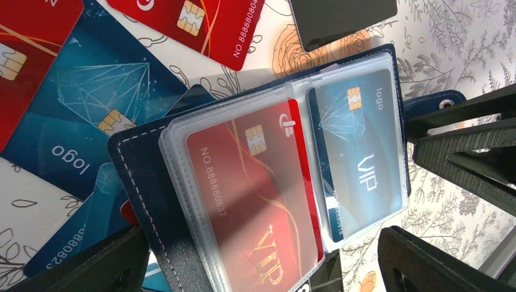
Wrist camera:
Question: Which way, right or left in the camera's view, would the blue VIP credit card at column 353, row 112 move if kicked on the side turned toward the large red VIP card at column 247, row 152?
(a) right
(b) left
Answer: (a) right

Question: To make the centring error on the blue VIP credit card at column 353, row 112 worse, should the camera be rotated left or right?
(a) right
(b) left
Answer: (b) left

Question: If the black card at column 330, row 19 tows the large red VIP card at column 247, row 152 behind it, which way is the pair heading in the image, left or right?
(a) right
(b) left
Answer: (a) right

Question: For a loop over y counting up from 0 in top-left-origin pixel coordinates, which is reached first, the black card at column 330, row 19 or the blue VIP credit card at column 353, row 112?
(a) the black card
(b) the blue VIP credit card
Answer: (a) the black card

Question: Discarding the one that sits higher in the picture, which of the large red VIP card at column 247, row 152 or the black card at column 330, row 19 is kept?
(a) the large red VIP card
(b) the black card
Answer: (a) the large red VIP card

